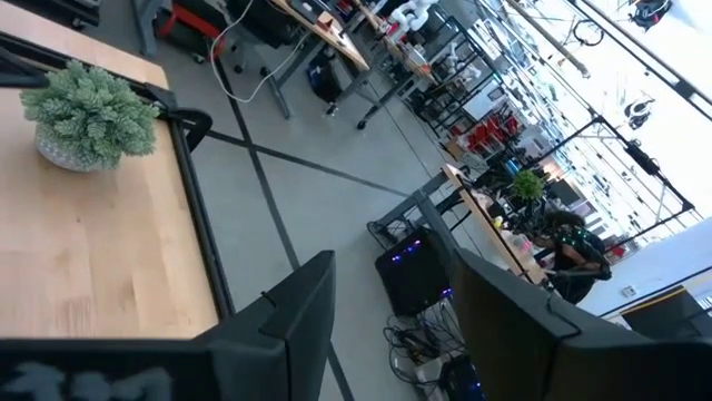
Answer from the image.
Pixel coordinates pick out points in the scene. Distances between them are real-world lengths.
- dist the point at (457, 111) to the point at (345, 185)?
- 9.4 feet
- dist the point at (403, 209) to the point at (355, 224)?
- 1.4 feet
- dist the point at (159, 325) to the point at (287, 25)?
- 9.7 feet
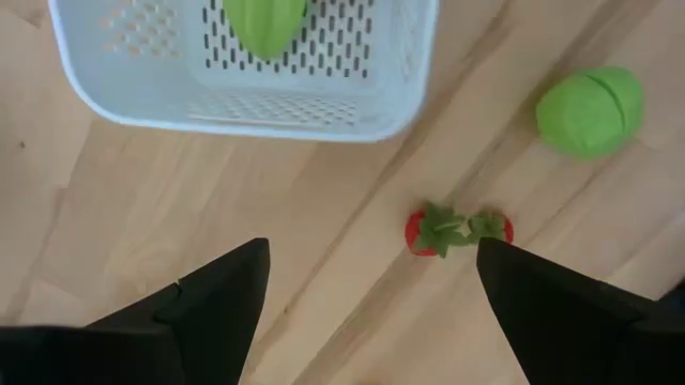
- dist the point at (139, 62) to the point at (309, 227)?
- 0.5 feet
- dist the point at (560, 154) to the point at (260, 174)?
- 0.7 feet
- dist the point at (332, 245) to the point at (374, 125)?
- 0.4 feet
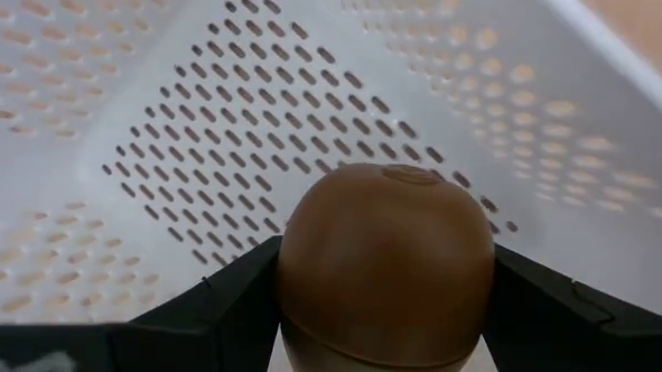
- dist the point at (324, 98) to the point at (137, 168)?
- 0.3 feet
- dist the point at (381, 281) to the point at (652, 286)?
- 0.4 feet
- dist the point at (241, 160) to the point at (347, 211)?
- 0.3 feet
